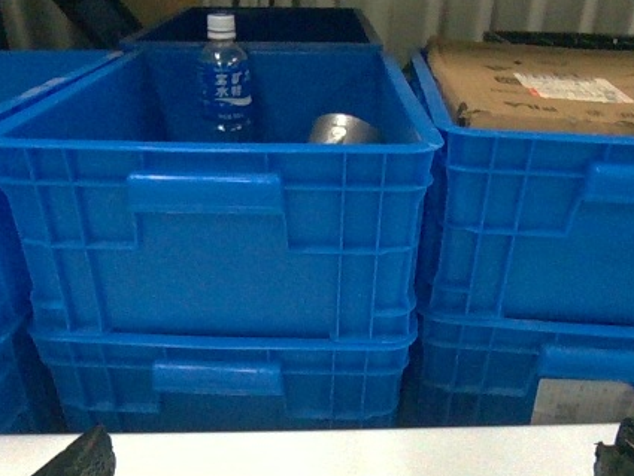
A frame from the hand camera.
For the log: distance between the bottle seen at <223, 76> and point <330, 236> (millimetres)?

About 339 millimetres

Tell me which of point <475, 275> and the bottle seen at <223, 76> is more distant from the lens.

The bottle seen at <223, 76>

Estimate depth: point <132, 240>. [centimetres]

About 43.1 centimetres

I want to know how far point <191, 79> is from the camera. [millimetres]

About 773 millimetres

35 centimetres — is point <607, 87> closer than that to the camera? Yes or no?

No

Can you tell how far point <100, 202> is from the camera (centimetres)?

About 41.6 centimetres

